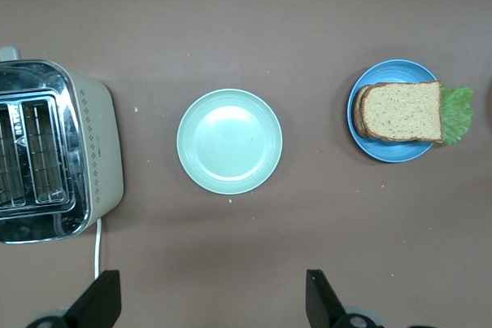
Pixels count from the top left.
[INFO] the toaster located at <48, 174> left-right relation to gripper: left
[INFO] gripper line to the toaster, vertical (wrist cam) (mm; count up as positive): 13
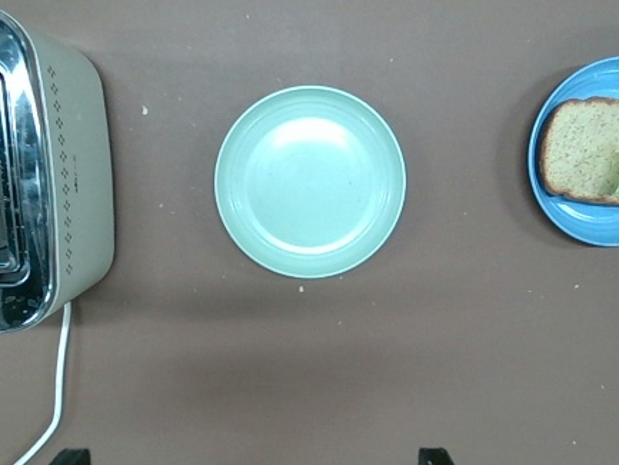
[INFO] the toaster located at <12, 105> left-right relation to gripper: left
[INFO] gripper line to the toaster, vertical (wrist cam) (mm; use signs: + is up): 147
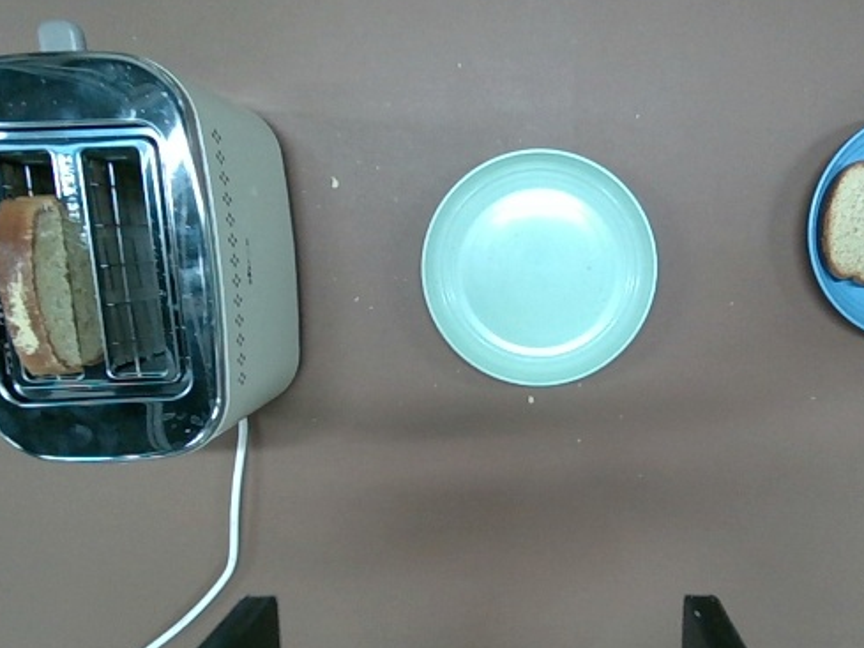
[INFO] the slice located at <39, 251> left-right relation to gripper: left
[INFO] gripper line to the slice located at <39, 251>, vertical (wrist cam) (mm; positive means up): 99
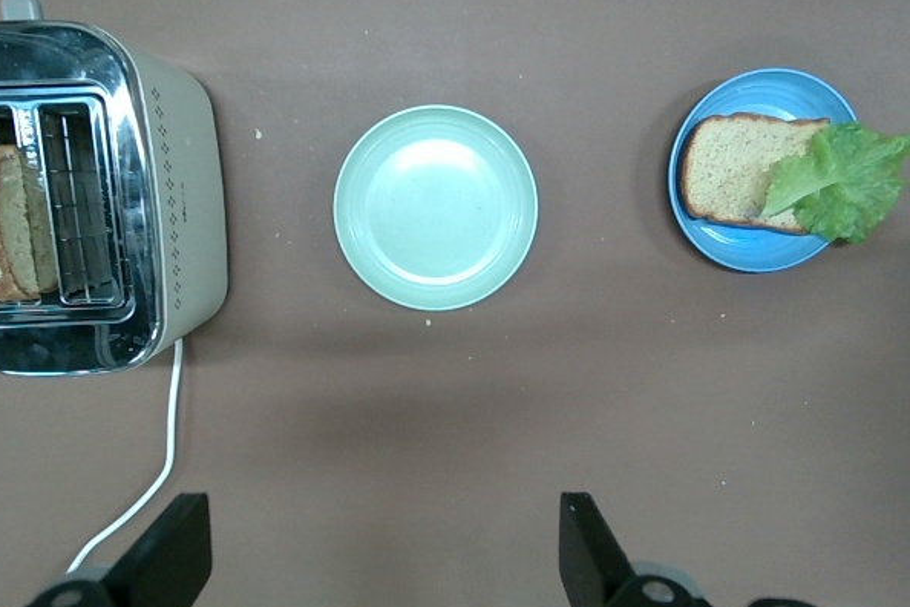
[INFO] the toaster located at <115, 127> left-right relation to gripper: left
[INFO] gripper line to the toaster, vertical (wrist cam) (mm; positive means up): 146
